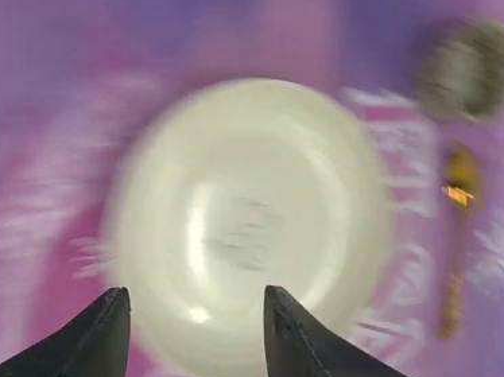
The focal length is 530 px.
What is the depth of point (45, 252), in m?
0.31
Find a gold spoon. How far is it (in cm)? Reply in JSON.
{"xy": [461, 174], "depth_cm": 40.8}
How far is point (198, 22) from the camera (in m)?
0.32
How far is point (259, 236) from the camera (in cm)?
35.3
